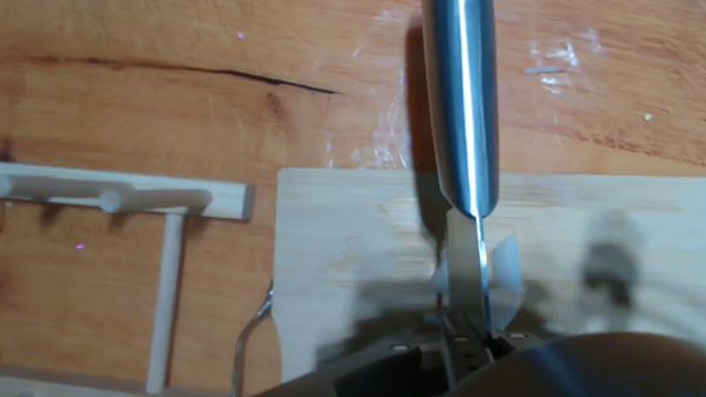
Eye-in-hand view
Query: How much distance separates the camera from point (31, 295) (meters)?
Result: approximately 0.339 m
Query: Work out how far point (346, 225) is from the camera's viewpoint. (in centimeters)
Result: approximately 30.4 cm
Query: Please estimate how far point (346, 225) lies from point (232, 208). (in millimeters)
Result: approximately 61 mm
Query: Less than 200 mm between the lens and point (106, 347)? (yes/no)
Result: no
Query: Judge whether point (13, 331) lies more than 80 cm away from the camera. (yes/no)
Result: no
